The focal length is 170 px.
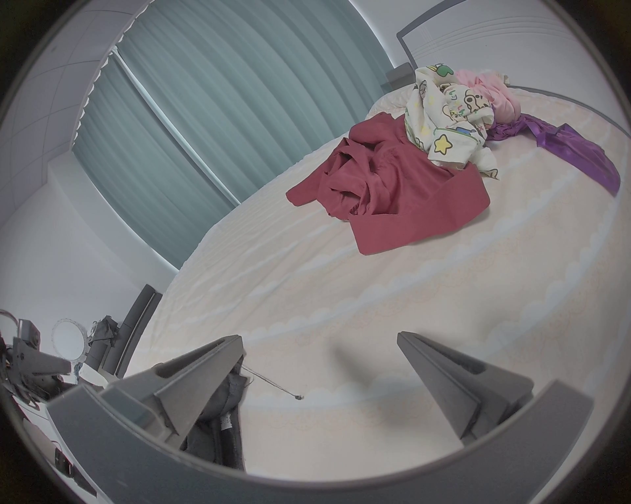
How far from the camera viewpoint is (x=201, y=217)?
5.246ft

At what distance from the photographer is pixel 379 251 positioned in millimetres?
172

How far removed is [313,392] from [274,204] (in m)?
0.552

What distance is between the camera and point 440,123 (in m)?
0.151

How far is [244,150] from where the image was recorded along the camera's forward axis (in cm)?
124.0

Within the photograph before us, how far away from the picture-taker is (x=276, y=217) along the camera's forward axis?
17.93 inches

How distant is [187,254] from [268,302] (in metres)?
2.324

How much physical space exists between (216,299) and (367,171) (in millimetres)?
364

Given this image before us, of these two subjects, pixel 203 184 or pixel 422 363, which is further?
pixel 203 184

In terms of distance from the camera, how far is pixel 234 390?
0.135 meters

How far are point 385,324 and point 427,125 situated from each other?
261mm

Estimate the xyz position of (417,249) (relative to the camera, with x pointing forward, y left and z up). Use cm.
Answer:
(15.0, -10.0, 0.3)

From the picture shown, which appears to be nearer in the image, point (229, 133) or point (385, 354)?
point (385, 354)

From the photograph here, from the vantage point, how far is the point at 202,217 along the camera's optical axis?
1600mm

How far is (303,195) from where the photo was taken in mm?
378

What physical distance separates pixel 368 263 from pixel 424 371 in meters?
0.123

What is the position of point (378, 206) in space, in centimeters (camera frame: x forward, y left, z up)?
(17.2, -6.8, 4.9)

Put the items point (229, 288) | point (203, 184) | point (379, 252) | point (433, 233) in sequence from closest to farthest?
point (433, 233)
point (379, 252)
point (229, 288)
point (203, 184)

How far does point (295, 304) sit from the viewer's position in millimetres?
194

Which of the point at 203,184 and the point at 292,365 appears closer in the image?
the point at 292,365

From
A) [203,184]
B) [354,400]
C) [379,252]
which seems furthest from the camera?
[203,184]

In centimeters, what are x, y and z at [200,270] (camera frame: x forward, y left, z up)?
(58.5, 44.5, -6.9)

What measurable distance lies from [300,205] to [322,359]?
0.346 meters
